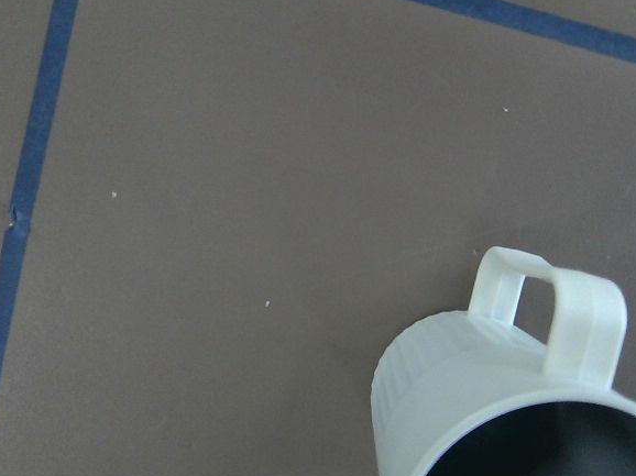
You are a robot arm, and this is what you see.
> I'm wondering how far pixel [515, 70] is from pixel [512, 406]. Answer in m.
0.140
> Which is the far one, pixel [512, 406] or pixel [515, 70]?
pixel [515, 70]
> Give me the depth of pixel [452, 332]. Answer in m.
0.189
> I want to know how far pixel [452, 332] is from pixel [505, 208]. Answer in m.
0.060
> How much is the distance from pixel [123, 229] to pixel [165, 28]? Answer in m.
0.085
